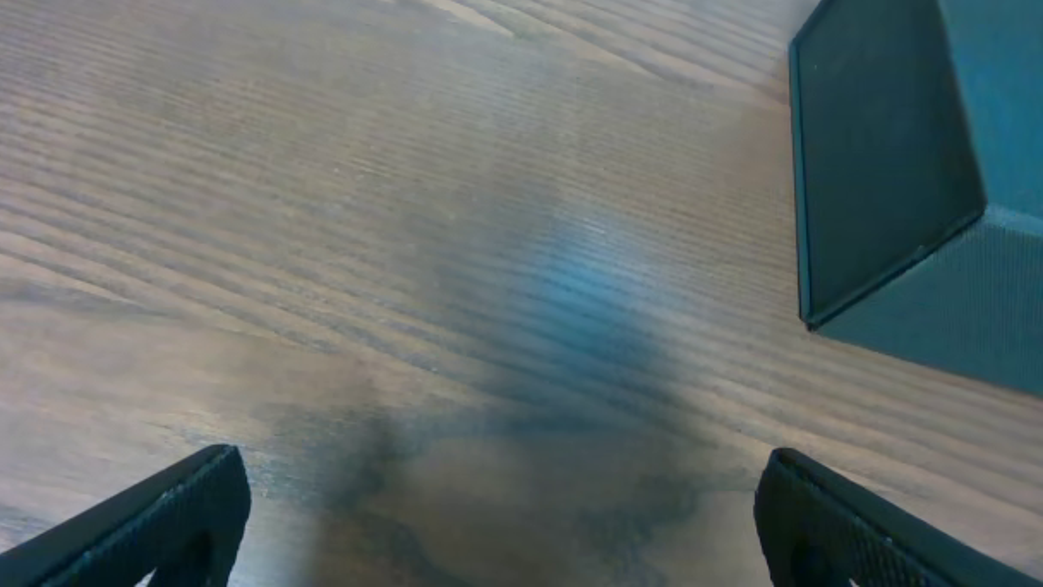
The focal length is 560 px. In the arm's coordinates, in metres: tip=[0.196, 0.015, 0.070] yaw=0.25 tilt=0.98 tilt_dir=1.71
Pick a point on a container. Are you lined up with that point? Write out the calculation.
Container: at (906, 160)
Going straight down, the gripper lands at: (446, 527)
Offset right in the image ≈ 0.144 m
Offset up in the image ≈ 0.112 m
Image right, in the arm's axes = (cos(yaw), sin(yaw)) = (cos(0.25), sin(0.25)) = (0.969, 0.247)
Image up, in the arm's axes = (-sin(yaw), cos(yaw)) = (-0.247, 0.969)
Move = offset right × image right + offset up × image up = 0.144 × (0.969, 0.247) + 0.112 × (-0.247, 0.969) = (0.112, 0.144) m
Target = tip + move = (0.196, 0.015) + (0.112, 0.144) = (0.308, 0.159) m
Distance to move = √(0.112² + 0.144²) = 0.182 m
Lined up (within 0.02 m)? 0.182 ≥ 0.02, so no
